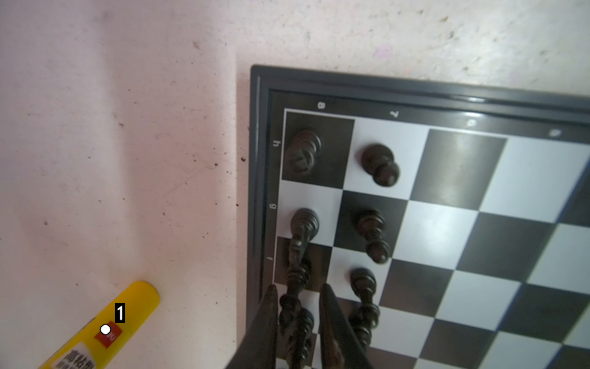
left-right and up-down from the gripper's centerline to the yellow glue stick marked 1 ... 114 millimetres to the left, 41 millimetres down.
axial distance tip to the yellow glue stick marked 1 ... 13 millimetres.
